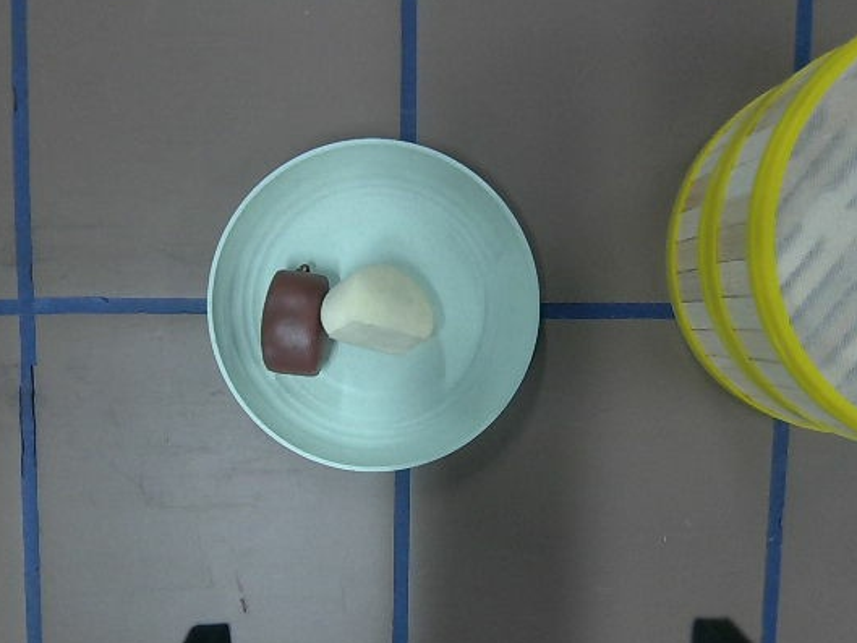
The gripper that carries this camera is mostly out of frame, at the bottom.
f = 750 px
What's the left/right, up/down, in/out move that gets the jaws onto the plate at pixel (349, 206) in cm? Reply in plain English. Relative to the jaws and in their own frame, the plate at pixel (349, 206) is 4.3 cm to the left, 12.6 cm up and 32.2 cm forward.
